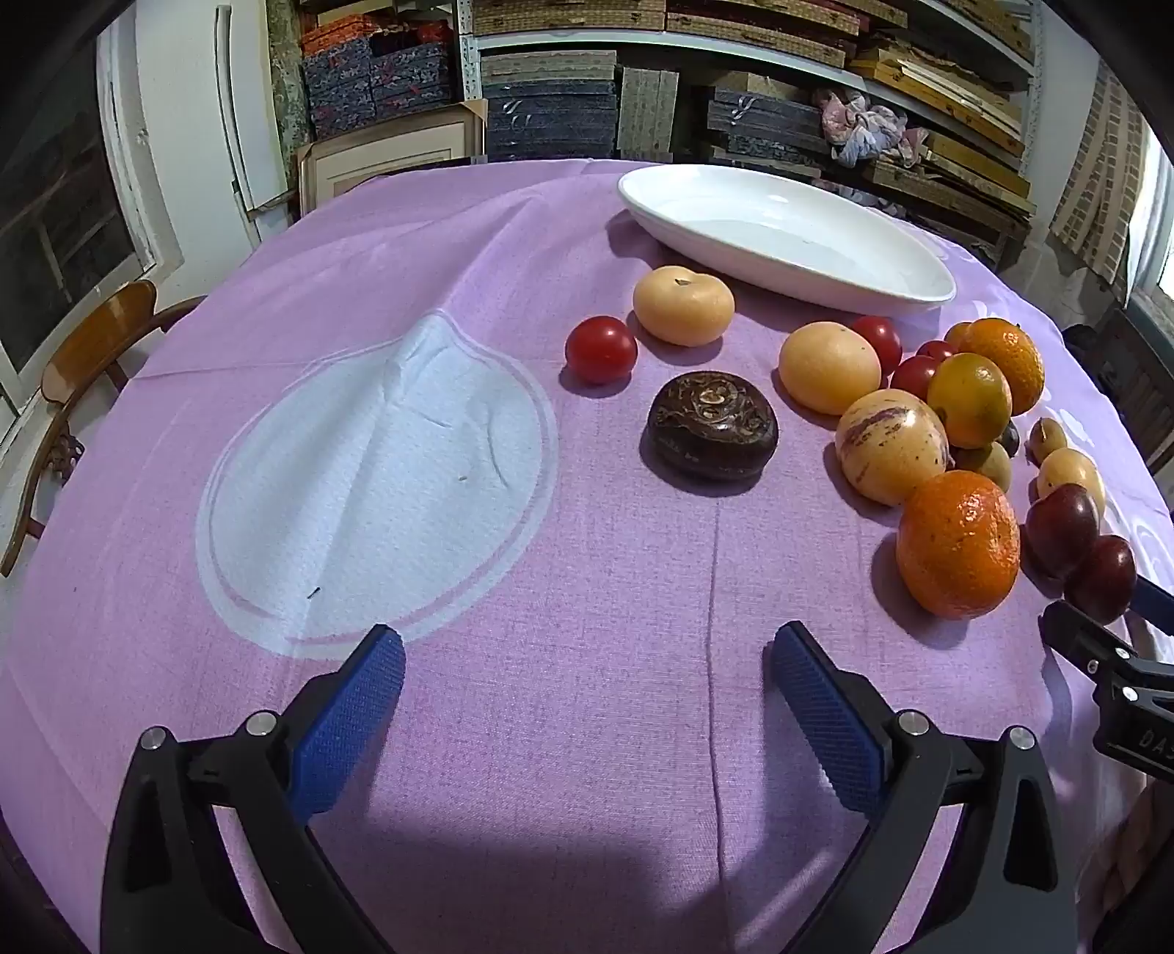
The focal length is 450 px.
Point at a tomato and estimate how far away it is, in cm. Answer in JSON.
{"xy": [602, 348], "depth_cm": 16.4}
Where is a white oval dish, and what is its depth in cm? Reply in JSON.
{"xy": [785, 236], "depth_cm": 28.9}
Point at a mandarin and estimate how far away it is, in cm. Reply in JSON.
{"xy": [958, 543], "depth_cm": 9.5}
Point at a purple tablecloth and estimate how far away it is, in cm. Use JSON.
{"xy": [587, 514], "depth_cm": 14.4}
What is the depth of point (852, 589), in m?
0.125
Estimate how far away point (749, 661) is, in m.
0.114
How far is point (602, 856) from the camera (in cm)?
8.4
